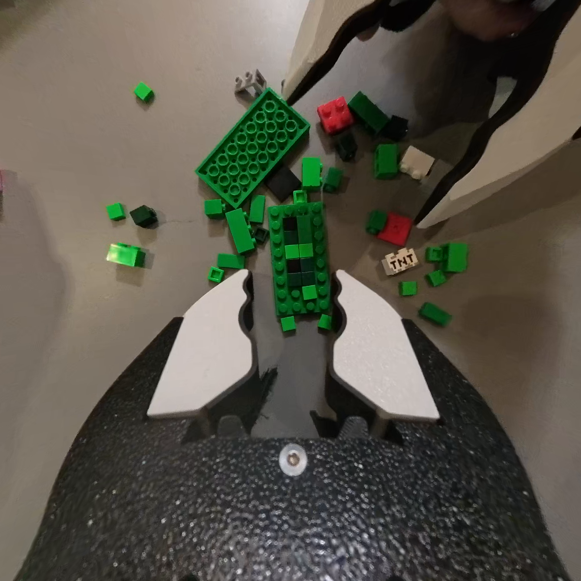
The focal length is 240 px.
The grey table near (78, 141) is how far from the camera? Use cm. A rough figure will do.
approximately 15 cm

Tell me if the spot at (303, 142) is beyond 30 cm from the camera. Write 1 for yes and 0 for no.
0

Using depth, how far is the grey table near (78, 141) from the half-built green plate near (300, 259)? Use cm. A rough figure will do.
approximately 15 cm

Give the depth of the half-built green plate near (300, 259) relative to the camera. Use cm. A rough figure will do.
approximately 14 cm

